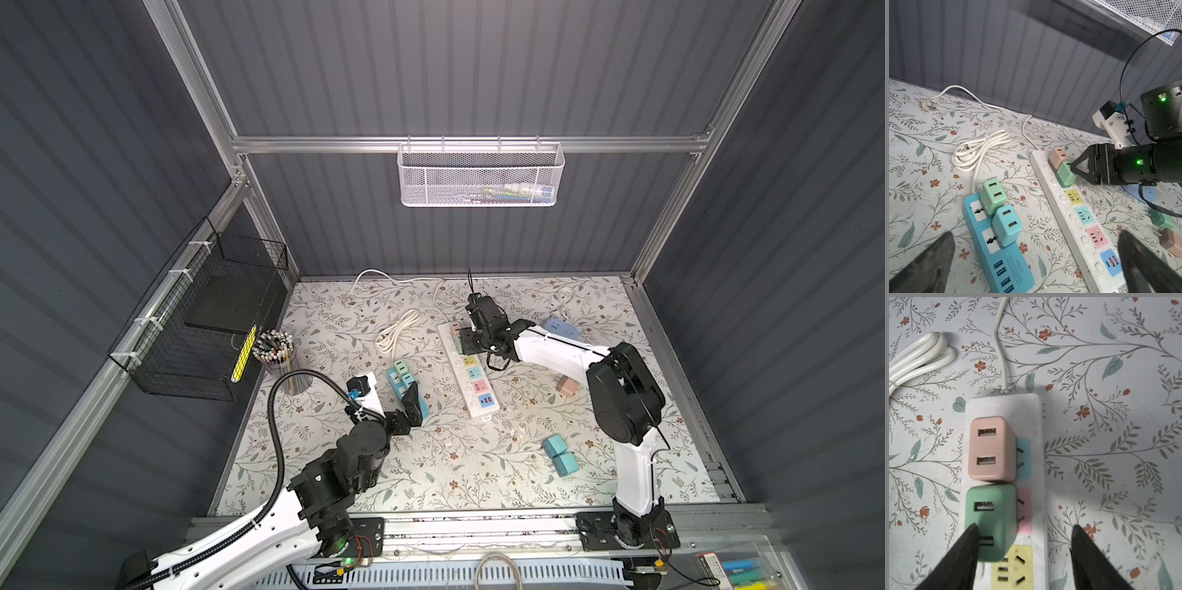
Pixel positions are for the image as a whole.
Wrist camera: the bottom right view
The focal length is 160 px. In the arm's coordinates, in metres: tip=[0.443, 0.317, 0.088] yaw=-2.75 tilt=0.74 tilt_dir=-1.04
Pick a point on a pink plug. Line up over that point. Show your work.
Pink plug: at (990, 449)
Where the gripper would land: (1030, 518)
Offset right in the image ≈ -0.022 m
Offset up in the image ≈ 0.047 m
Image right, in the arm's axes = (cos(yaw), sin(yaw)) = (cos(-2.75), sin(-2.75)) = (-0.924, -0.382)
Image up, in the arm's axes = (-sin(yaw), cos(yaw)) = (0.382, -0.924)
Move = offset right * image right + offset up * image up = -0.022 * (-0.924, -0.382) + 0.047 * (0.382, -0.924) = (0.038, -0.035) m
Goal = tip + move = (0.443, 0.317) + (0.038, -0.035) = (0.481, 0.282) m
Distance to move = sqrt(0.038^2 + (-0.035)^2) = 0.052 m
Lined up before moving (within 0.02 m)? 0.052 >= 0.02, so no
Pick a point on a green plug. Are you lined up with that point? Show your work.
Green plug: at (990, 507)
Where the gripper would land: (1030, 518)
Offset right in the image ≈ -0.021 m
Offset up in the image ≈ 0.013 m
Image right, in the arm's axes = (cos(yaw), sin(yaw)) = (cos(-2.75), sin(-2.75)) = (-0.924, -0.382)
Image up, in the arm's axes = (-sin(yaw), cos(yaw)) = (0.382, -0.924)
Move = offset right * image right + offset up * image up = -0.021 * (-0.924, -0.382) + 0.013 * (0.382, -0.924) = (0.024, -0.004) m
Goal = tip + move = (0.443, 0.317) + (0.024, -0.004) = (0.467, 0.313) m
Distance to move = sqrt(0.024^2 + (-0.004)^2) = 0.024 m
Lined up (within 0.02 m)? 0.024 >= 0.02, so no
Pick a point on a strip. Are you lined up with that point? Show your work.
Strip: at (1038, 411)
Where the gripper would land: (1030, 518)
Offset right in the image ≈ 0.009 m
Offset up in the image ≈ 0.089 m
Image right, in the arm's axes = (cos(yaw), sin(yaw)) = (cos(-2.75), sin(-2.75)) = (-0.924, -0.382)
Image up, in the arm's axes = (-sin(yaw), cos(yaw)) = (0.382, -0.924)
Move = offset right * image right + offset up * image up = 0.009 * (-0.924, -0.382) + 0.089 * (0.382, -0.924) = (0.026, -0.086) m
Goal = tip + move = (0.443, 0.317) + (0.026, -0.086) = (0.469, 0.231) m
Distance to move = sqrt(0.026^2 + (-0.086)^2) = 0.090 m
Lined up (within 0.02 m)? 0.090 >= 0.02, so no
